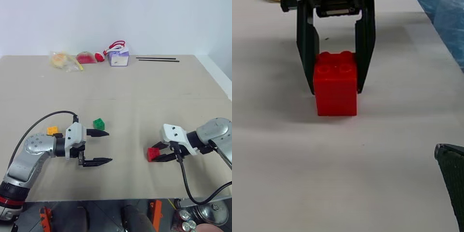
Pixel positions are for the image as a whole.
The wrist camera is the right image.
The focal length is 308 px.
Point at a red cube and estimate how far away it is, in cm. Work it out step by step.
Pixel: (336, 86)
Endpoints: (335, 53), (335, 115)
Size in pixels = 115 - 53 = 62 px
Physical size ≈ 4.8 cm
Distance from the camera = focal length * physical size / size in pixels = 308 * 4.8 / 62 = 23.8 cm
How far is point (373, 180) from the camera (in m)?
0.190
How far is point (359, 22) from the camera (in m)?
0.229
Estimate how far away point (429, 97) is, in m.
0.249
